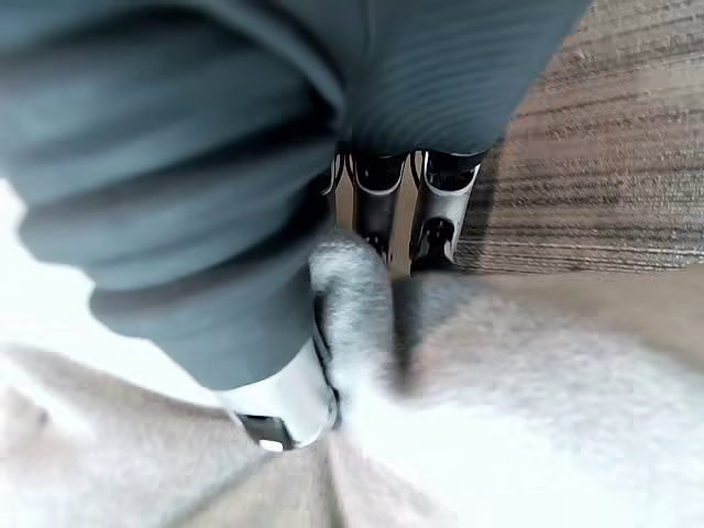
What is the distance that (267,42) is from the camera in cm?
4.1

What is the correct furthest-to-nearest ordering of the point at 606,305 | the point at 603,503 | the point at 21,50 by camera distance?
the point at 606,305, the point at 603,503, the point at 21,50

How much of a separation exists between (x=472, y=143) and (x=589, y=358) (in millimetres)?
60

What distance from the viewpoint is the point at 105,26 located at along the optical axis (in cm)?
3.4

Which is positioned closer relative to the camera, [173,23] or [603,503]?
[173,23]

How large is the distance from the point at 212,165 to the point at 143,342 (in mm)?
66

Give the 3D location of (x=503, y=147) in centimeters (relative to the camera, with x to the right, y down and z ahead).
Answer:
(16.8, -13.6, 35.4)

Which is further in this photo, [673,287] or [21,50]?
[673,287]

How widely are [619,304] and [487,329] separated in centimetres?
3.2

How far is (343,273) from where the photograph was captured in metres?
0.079

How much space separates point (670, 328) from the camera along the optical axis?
0.240 ft

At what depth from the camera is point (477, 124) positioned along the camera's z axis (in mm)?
82

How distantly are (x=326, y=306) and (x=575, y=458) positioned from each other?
60 mm

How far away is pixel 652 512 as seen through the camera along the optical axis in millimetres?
52

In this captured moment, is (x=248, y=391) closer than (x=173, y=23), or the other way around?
(x=173, y=23)

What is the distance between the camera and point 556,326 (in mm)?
79

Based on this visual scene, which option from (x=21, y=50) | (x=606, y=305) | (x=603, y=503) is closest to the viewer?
(x=21, y=50)

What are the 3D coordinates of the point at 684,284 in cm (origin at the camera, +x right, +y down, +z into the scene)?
(8.6, 0.2, 8.4)

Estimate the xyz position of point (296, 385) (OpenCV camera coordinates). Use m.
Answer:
(-0.010, 0.024, 0.074)

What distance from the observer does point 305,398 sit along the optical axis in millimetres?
76

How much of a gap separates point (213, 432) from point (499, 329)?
8.0 cm

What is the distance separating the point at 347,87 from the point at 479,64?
27 mm

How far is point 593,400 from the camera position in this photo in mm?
69
